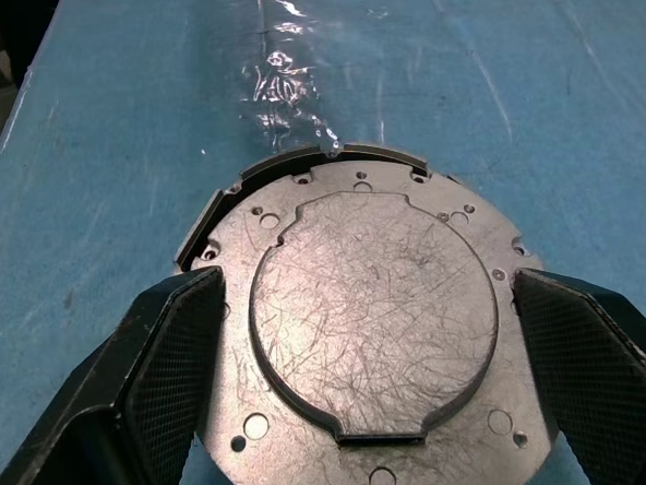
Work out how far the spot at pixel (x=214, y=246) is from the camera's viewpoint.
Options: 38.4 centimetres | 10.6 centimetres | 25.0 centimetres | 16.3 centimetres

10.6 centimetres

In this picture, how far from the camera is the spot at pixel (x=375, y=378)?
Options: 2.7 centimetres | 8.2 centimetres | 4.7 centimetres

8.2 centimetres

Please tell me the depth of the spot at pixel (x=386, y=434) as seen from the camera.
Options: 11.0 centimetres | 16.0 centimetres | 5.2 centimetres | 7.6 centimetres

7.6 centimetres

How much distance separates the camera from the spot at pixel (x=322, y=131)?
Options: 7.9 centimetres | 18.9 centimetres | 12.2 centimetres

18.9 centimetres

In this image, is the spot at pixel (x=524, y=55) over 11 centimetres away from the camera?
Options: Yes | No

Yes

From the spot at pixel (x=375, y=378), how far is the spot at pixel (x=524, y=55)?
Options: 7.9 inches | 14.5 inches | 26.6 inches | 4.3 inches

7.9 inches

